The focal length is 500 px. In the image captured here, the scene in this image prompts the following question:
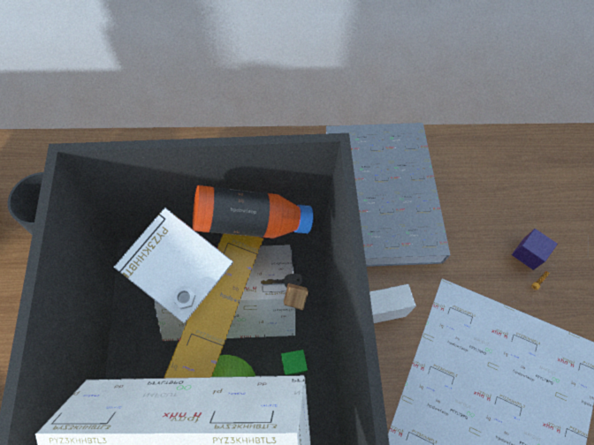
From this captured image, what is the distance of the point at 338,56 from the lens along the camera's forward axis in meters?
0.99

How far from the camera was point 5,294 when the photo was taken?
63.8 centimetres

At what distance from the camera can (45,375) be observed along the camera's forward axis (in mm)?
436

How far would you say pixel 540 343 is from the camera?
2.111ft

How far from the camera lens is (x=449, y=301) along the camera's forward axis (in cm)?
66.1

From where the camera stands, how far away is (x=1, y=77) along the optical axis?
1.00m

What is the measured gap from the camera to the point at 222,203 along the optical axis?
493mm

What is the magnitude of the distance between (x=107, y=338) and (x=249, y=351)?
7.03 inches

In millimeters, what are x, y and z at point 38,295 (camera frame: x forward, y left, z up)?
(428, 228, -64)

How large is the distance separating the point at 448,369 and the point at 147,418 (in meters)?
0.40

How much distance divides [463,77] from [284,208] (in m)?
0.72

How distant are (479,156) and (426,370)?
333mm

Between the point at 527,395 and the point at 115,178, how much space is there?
1.790 ft

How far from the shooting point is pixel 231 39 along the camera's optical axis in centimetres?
94.0

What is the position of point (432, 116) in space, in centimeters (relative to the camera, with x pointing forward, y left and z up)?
(118.3, -31.6, 24.9)

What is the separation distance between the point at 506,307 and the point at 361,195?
0.776 feet

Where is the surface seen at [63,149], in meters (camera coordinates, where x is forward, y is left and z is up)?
(0.481, 0.231, 0.072)

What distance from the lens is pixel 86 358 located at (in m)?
0.54
